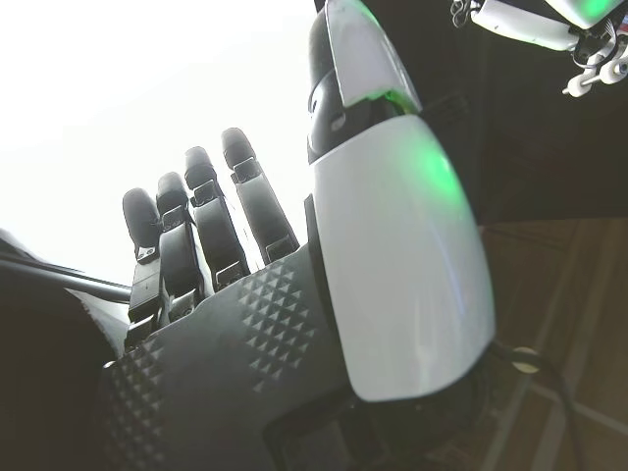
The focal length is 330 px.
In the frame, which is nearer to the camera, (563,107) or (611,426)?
(563,107)

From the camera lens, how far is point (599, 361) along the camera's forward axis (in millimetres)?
2102

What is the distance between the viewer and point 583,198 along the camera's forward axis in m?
0.953

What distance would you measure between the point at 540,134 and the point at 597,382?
6.531 ft

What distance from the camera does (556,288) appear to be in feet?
8.266

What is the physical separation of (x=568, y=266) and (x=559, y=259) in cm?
8.9

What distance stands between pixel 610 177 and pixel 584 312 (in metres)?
1.942

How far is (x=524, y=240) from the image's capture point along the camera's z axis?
113.37 inches

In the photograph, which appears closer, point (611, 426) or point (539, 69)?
point (539, 69)

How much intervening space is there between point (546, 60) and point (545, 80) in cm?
4.6

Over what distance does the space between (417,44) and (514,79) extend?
25.5cm

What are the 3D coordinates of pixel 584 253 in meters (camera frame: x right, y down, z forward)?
(2.217, -0.086, 2.723)

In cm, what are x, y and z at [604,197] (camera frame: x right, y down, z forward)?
(83.1, -19.7, 94.2)

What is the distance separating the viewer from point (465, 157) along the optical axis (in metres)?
0.917

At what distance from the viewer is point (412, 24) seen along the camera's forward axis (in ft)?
2.311

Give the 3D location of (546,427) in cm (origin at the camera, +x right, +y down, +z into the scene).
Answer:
(131.3, 98.1, 189.0)

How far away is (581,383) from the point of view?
6.656ft

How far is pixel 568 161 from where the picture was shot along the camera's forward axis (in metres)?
0.879

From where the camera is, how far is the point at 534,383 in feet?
6.657

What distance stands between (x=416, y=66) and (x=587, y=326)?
2.437 metres
